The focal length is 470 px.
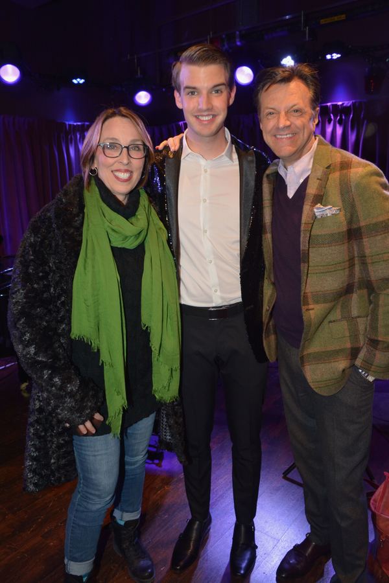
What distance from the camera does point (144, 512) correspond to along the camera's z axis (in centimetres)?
247

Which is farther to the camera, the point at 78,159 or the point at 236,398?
the point at 78,159

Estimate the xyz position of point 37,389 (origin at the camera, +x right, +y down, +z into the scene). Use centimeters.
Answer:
(-54, 34, 163)

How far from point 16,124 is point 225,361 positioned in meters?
5.77

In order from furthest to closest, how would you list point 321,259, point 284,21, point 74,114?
point 74,114 → point 284,21 → point 321,259

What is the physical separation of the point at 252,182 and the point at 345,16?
12.7 feet

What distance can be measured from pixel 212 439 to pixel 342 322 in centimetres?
181

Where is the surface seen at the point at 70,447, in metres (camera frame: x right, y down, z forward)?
(-0.45, 0.58, 1.74)

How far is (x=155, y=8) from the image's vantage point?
6.96 meters

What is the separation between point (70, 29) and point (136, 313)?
633 centimetres

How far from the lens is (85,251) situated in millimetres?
1585

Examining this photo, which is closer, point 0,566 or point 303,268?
point 303,268

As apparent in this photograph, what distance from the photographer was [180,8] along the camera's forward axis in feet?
21.7

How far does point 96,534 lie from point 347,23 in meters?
6.02

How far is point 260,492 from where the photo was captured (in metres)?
2.61

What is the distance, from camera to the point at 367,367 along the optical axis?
164 cm

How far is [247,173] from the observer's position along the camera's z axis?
6.30 feet

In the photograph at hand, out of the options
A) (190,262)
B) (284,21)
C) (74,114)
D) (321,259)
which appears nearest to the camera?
(321,259)

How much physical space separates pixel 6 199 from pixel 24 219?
398mm

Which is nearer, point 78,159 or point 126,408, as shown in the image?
point 126,408

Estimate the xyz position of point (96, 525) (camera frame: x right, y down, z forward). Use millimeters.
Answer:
(-365, 874, 1765)

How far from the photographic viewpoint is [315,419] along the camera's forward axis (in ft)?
6.21

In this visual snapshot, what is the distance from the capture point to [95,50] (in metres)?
6.93
